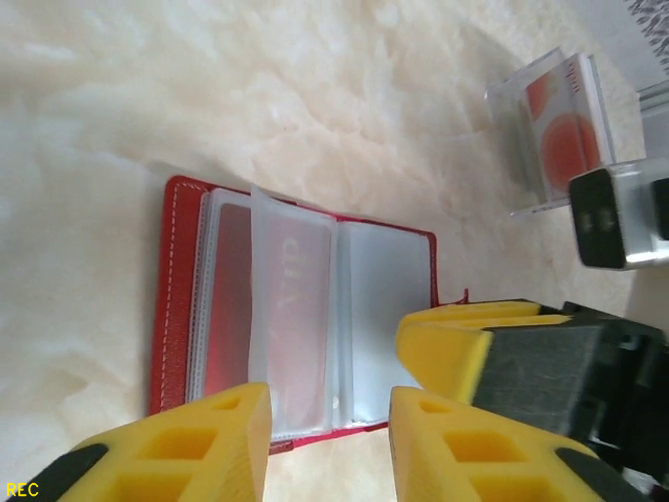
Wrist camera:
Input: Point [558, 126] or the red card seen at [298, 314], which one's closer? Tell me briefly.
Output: The red card seen at [298, 314], I think.
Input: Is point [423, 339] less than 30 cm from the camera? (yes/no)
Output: yes
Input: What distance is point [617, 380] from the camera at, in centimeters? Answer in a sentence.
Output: It's 13.9 cm away.
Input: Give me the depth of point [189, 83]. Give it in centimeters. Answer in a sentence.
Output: Its depth is about 16.6 cm.
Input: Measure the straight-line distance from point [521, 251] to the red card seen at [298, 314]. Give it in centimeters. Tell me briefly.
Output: Straight line: 22.9 cm.
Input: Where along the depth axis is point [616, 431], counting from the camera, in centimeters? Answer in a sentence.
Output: The depth is 13.7 cm.
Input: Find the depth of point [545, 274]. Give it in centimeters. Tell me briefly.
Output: Looks like 35.1 cm.
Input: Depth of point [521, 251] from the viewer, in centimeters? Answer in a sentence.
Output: It's roughly 32.8 cm from the lens.
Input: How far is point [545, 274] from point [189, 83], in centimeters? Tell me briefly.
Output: Best guess: 31.7 cm.
